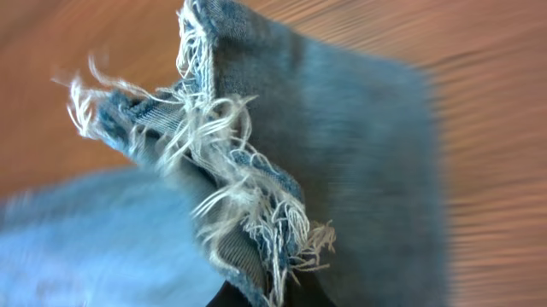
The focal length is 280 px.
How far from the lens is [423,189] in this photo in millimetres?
255

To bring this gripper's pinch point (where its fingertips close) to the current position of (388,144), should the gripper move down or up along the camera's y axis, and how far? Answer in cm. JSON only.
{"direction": "up", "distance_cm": 4.2}

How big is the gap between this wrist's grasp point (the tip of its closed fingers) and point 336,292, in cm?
21.7

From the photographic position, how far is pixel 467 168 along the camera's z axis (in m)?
0.245

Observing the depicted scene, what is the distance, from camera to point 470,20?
0.767 ft

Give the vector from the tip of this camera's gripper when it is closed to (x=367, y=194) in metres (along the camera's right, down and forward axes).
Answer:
(0.091, 0.005, 0.166)

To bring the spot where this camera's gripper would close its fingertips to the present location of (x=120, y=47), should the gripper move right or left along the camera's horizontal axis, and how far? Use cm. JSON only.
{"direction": "left", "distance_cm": 18.9}

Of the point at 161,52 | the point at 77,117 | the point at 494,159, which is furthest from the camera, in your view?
the point at 77,117

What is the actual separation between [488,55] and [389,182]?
0.442 feet

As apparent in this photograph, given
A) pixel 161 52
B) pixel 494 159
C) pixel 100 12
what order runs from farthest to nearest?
pixel 100 12 > pixel 161 52 > pixel 494 159

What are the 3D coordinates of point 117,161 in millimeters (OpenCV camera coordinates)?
(-204, 12, 367)

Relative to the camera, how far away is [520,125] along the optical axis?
0.230 m

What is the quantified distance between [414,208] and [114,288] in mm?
372

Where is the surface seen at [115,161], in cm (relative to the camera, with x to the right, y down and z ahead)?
(-20.7, 1.2, 36.8)

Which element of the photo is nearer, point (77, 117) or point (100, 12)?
point (100, 12)

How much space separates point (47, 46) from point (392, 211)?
1.604 ft

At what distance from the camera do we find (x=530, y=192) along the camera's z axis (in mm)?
233

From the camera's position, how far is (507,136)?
0.234 meters

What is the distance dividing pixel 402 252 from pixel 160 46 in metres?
0.346

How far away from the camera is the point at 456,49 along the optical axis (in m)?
0.239

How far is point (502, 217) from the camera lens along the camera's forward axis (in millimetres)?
241

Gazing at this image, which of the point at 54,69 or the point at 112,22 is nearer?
the point at 112,22

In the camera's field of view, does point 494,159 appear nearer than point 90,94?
Yes

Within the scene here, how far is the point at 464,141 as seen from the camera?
0.244 meters

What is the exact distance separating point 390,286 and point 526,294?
0.111m

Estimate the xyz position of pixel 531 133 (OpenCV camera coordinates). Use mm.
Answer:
(217, -16, 229)

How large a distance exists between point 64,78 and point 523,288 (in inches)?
22.49
